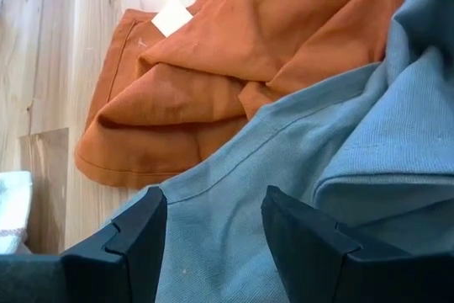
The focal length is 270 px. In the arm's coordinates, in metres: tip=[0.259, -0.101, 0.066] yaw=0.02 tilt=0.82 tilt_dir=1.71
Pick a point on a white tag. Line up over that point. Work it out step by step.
White tag: at (173, 16)
Spot straight below the gripper: (216, 219)
Error right in the picture ≈ -0.028 m
Error up in the picture ≈ 0.179 m
Picture right, in the arm's axes = (cos(yaw), sin(yaw)) = (cos(0.02), sin(0.02)) = (1.000, 0.020)
Picture up, in the arm's axes = (-sin(yaw), cos(yaw)) = (-0.020, 1.000)
Move = error right · picture right + error up · picture up = -0.028 · (1.000, 0.020) + 0.179 · (-0.020, 1.000) = (-0.032, 0.178) m
Target = tip + move = (0.259, -0.101) + (-0.032, 0.178) = (0.227, 0.077) m
Distance to move = √((-0.032)² + 0.178²) = 0.181 m
Lined up before moving (within 0.02 m)? 0.181 ≥ 0.02, so no
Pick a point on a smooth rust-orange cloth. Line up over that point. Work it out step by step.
Smooth rust-orange cloth: at (187, 84)
Spot straight below the gripper: (216, 219)
Error right in the picture ≈ -0.014 m
Error up in the picture ≈ 0.086 m
Picture right, in the arm's axes = (cos(yaw), sin(yaw)) = (cos(0.02), sin(0.02)) = (1.000, 0.020)
Picture up, in the arm's axes = (-sin(yaw), cos(yaw)) = (-0.020, 1.000)
Move = error right · picture right + error up · picture up = -0.014 · (1.000, 0.020) + 0.086 · (-0.020, 1.000) = (-0.016, 0.086) m
Target = tip + move = (0.259, -0.101) + (-0.016, 0.086) = (0.243, -0.015) m
Distance to move = √((-0.016)² + 0.086²) = 0.087 m
Lined up before moving (within 0.02 m)? 0.087 ≥ 0.02, so no
